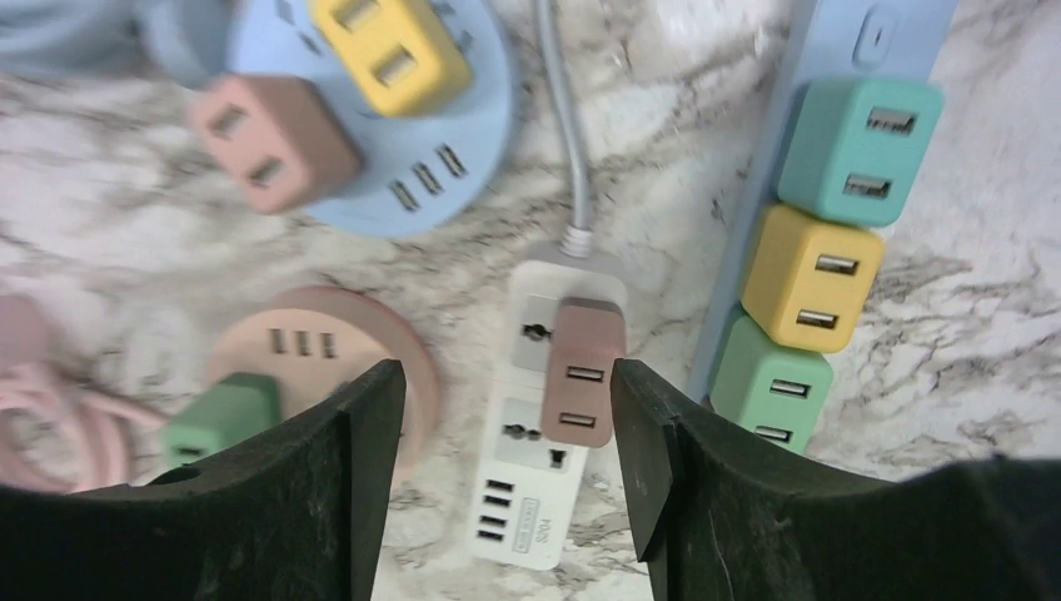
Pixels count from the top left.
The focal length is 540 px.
Would a line sliding down from the top of the photo reach the teal adapter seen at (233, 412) before the plug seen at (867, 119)?
Answer: No
A sideways reach starts at the plug and ends at the teal adapter. Which image direction is that, right or left?
Answer: Left
Suppose the teal adapter was accidentally set down in the plug's spot. To return it, should it go left or right in this view?
Answer: Left
Treating the picture as a map oriented with south at the top, which is further south: the teal adapter or the plug?
Answer: The plug
Would the teal adapter need a longer hook than the plug to pull it in to the camera?
Answer: Yes
